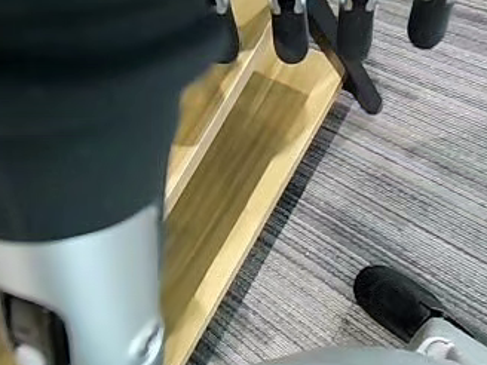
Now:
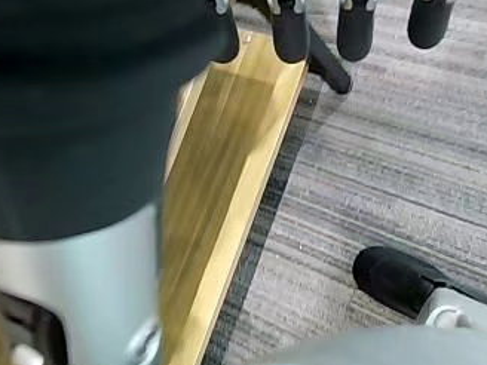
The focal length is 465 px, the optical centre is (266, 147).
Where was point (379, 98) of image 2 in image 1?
[405, 124]
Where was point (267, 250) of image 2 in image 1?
[275, 250]
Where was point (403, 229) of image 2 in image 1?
[409, 253]
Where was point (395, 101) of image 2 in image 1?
[421, 131]
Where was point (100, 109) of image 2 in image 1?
on the gripper
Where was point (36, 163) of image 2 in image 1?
on the gripper
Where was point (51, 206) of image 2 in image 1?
on the gripper
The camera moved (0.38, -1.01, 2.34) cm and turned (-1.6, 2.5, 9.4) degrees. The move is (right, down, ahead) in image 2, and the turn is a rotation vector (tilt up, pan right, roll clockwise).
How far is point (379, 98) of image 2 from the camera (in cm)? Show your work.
Match in image 1: (405, 124)
Lens distortion: small
With the camera's turn undone = (405, 124) rotated by (1.6, -2.5, -9.4) degrees = (377, 91)
Disparity in y = 91 − 98 = -7 px, too small to triangulate
Depth ≈ 58.6 cm
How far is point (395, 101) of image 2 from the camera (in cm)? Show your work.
Match in image 1: (421, 131)
Lens distortion: small
With the camera's turn undone = (421, 131) rotated by (1.6, -2.5, -9.4) degrees = (393, 95)
Disparity in y = 95 − 101 = -6 px, too small to triangulate
Depth ≈ 57.8 cm
